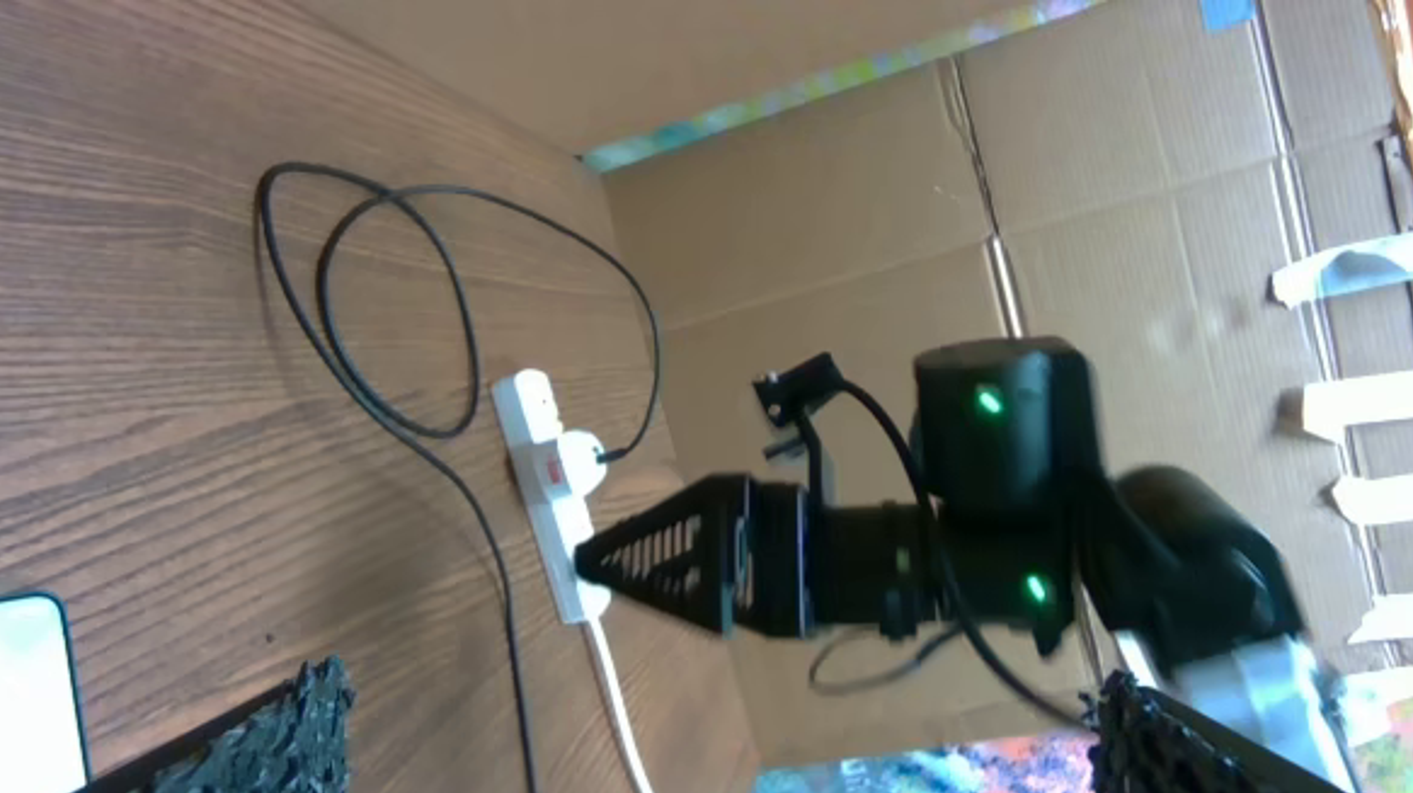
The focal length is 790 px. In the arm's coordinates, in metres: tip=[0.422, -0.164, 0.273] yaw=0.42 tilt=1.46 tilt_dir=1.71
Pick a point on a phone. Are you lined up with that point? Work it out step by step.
Phone: at (18, 736)
Where the gripper would land, going straight down: left of the image
Error right in the image ≈ 0.069 m
Error up in the image ≈ 0.073 m
Image right, in the arm's axes = (cos(yaw), sin(yaw)) = (cos(0.42), sin(0.42)) = (0.913, 0.408)
Image up, in the arm's axes = (-sin(yaw), cos(yaw)) = (-0.408, 0.913)
Move = error right × image right + error up × image up = 0.069 × (0.913, 0.408) + 0.073 × (-0.408, 0.913) = (0.033, 0.095) m
Goal = tip + move = (0.422, -0.164) + (0.033, 0.095) = (0.455, -0.069) m
Length of the move = √(0.033² + 0.095²) = 0.101 m
Lined up (within 0.02 m)? 0.101 ≥ 0.02, so no
